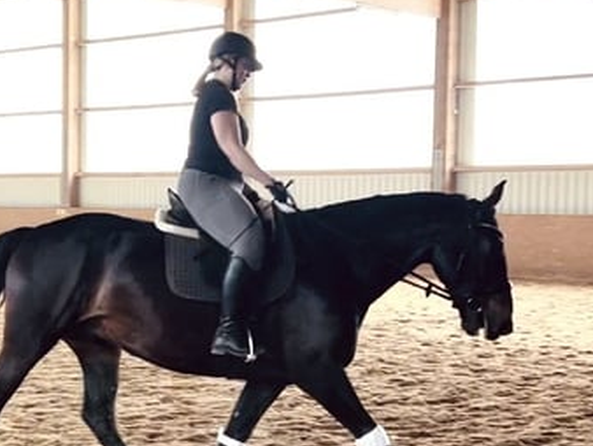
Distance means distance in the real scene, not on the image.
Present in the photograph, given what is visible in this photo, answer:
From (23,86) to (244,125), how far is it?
19.6m

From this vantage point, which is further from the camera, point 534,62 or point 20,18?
point 20,18

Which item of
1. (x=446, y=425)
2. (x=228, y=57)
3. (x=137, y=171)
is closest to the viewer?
(x=228, y=57)

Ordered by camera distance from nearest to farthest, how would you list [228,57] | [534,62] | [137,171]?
[228,57] < [534,62] < [137,171]

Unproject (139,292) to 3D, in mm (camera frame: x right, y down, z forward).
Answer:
(-570, 251, 4048)

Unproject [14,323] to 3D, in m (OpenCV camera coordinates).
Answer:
(-1.03, 0.37, 4.03)

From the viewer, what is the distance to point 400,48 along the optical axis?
716 inches

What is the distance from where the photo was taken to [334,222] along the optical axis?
4.23 meters

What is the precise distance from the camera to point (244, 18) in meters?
19.4

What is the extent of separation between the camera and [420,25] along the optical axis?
18.0 metres

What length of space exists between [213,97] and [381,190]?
13.9 m

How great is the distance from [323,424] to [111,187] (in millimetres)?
15519

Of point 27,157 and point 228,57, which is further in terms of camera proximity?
point 27,157

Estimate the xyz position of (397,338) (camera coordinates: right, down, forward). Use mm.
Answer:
(867, 1000, 9882)

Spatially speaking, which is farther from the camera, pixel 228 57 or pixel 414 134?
pixel 414 134

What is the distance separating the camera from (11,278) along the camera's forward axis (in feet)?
13.3

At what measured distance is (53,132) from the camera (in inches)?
874

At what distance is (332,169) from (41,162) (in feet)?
22.5

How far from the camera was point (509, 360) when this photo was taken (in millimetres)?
8418

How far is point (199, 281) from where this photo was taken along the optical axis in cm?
403

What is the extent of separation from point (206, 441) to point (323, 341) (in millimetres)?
1782

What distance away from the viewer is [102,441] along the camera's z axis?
14.0 ft

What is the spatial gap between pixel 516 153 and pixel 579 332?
293 inches
